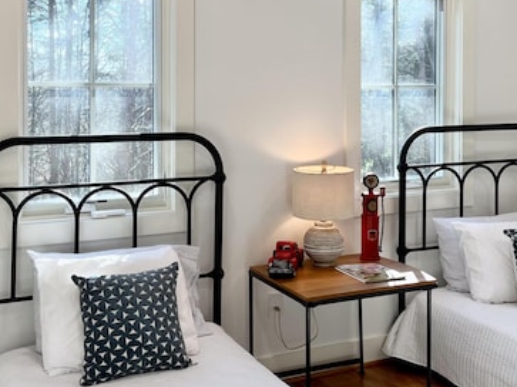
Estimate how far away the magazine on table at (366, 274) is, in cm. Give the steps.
Edges: (342, 272), (405, 272)
Actual size: about 28.0 cm
Apparent size = 405 - 342 = 63 px
Focal length: about 750 px
Depth = focal length * actual size / apparent size = 750 * 28.0 / 63 = 333.3 cm
